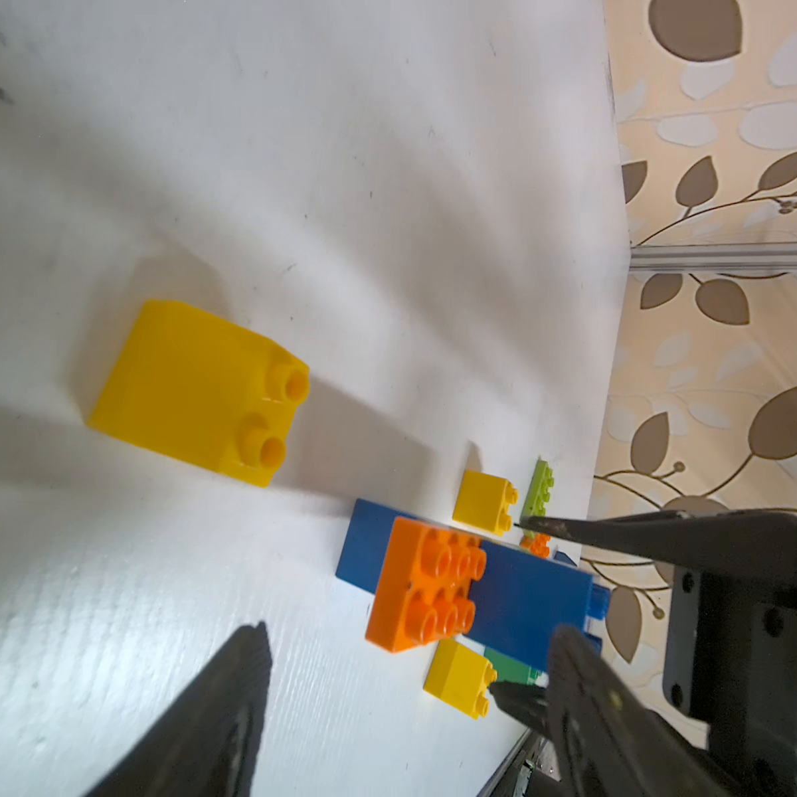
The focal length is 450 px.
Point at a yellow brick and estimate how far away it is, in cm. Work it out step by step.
Location: (205, 391)
Endpoints: (179, 459), (230, 322)
Span in pixels = √((230 - 179)² + (459 - 322)²) = 146 px
Real span ≈ 3.1 cm
Distance = focal length × real span / span in pixels = 450 × 3.1 / 146 = 9.6 cm
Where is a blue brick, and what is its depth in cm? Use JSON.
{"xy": [528, 593], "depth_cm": 14.9}
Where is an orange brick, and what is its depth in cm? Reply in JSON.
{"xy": [435, 560], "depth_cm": 12.6}
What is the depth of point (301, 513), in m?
0.163
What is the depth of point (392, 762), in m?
0.251
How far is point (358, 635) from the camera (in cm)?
20.6
